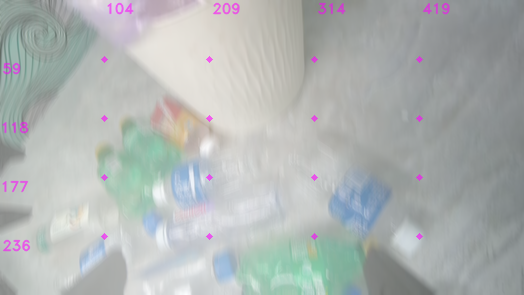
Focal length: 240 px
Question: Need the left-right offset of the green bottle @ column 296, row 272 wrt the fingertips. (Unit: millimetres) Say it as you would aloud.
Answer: Right by fifty-seven millimetres

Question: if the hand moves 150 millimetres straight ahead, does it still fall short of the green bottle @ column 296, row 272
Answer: No

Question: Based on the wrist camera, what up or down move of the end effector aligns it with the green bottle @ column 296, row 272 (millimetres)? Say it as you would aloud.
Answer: Down by one hundred fifty-eight millimetres

